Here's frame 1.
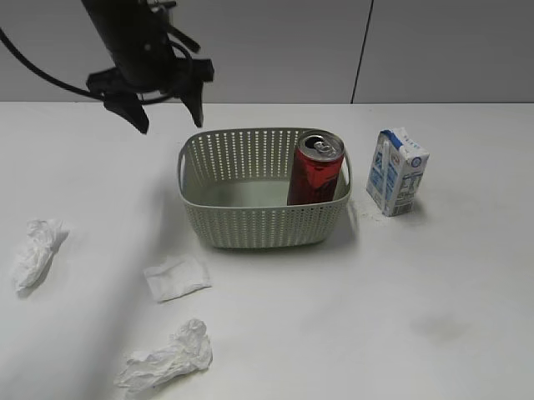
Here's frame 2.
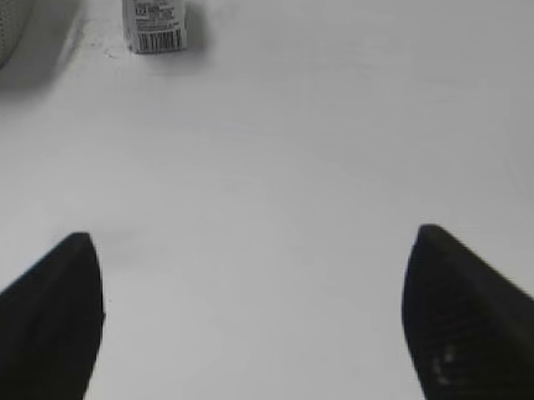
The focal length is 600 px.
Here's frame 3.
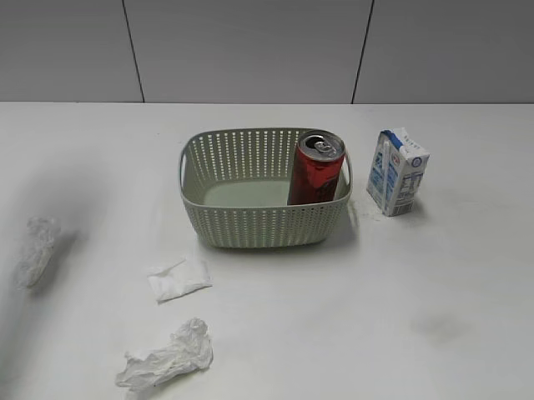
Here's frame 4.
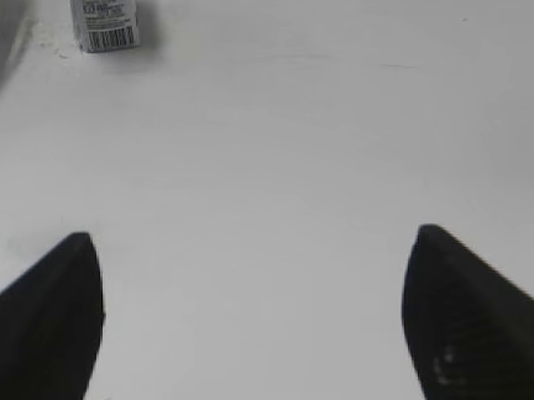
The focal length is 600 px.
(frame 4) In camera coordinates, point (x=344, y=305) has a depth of 33.7 cm.
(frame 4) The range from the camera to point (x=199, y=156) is 38.7 cm.
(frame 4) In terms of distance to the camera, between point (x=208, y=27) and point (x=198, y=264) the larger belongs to point (x=208, y=27).
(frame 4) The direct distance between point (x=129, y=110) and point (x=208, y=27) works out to 10.2 cm.
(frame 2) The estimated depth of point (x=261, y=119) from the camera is 41.1 cm.
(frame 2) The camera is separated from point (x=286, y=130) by 40.6 cm.
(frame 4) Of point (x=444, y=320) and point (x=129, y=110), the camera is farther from point (x=129, y=110).
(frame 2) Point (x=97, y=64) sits 42.9 cm from the camera.
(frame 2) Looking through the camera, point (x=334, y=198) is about 37.7 cm away.
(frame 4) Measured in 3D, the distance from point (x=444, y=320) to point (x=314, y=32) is 39.2 cm.
